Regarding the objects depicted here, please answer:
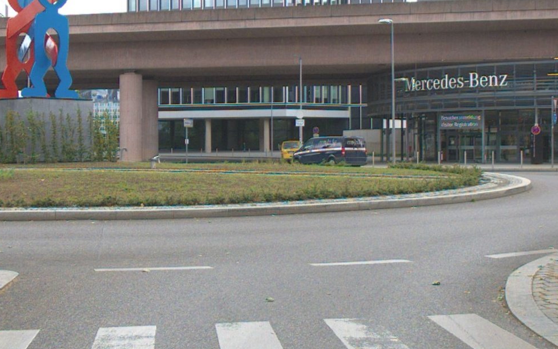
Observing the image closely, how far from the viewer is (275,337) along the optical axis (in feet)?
24.3

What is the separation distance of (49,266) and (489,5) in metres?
62.6

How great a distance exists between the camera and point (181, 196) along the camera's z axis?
2058 cm

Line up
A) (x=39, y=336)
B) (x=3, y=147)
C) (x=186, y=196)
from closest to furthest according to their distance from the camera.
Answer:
(x=39, y=336) → (x=186, y=196) → (x=3, y=147)

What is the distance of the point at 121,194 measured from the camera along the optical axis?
2145cm

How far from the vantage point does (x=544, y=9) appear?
228 ft

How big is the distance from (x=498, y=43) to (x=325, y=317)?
6874 centimetres

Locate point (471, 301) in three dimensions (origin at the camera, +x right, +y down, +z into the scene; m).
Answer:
(1.92, 1.21, 9.47)

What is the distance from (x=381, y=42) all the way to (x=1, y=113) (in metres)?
45.6

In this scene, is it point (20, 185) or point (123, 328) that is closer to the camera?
point (123, 328)

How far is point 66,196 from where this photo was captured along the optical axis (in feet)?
64.1

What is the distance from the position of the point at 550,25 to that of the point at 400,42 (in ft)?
37.3

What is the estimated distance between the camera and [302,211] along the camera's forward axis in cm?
2024

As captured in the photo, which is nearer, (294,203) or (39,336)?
(39,336)

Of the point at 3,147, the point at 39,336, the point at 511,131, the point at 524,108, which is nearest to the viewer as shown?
the point at 39,336

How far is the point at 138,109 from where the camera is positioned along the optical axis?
78897mm

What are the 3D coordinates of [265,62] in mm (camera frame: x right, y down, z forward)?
(-1197, -8980, 76784)

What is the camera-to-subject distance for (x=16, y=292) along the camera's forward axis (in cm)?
961

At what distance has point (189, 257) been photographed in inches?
511

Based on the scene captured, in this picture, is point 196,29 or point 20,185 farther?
point 196,29

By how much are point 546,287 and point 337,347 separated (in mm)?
3633

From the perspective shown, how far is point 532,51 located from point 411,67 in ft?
31.3

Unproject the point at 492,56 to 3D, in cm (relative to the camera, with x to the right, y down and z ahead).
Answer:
(1679, -894, 7413)
